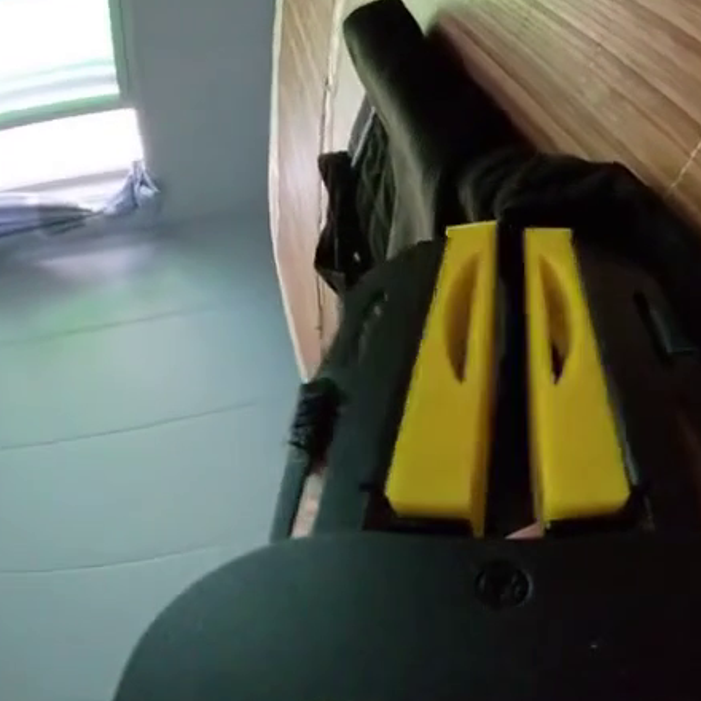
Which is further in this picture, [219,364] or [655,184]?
[219,364]

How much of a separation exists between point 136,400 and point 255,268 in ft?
2.74

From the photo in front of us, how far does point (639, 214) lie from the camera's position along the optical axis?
120 millimetres

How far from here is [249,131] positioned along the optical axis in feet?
6.17

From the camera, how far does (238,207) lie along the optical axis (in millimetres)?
2262

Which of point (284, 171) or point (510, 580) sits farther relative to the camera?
point (284, 171)

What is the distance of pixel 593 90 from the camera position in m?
0.14

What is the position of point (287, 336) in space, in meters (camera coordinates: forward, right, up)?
(1.970, -0.273, 0.054)

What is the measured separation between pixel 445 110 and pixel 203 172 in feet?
6.90

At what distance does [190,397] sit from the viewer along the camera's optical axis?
176.6cm

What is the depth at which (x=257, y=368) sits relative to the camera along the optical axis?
1.87 m

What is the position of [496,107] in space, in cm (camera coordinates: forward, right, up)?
(20.3, 7.2, 12.9)

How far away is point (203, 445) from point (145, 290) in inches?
32.90

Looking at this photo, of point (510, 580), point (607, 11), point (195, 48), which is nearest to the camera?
point (510, 580)

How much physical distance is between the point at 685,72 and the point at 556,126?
0.07 metres

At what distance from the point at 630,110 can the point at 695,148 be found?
0.03 m

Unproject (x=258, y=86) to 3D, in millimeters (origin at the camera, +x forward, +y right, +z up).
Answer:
(1686, -454, 1051)

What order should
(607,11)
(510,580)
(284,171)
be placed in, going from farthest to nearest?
(284,171) > (607,11) > (510,580)

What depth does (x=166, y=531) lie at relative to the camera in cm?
141.8

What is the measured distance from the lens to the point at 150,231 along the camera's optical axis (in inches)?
89.02

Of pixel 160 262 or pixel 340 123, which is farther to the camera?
pixel 160 262

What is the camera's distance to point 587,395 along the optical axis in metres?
0.07
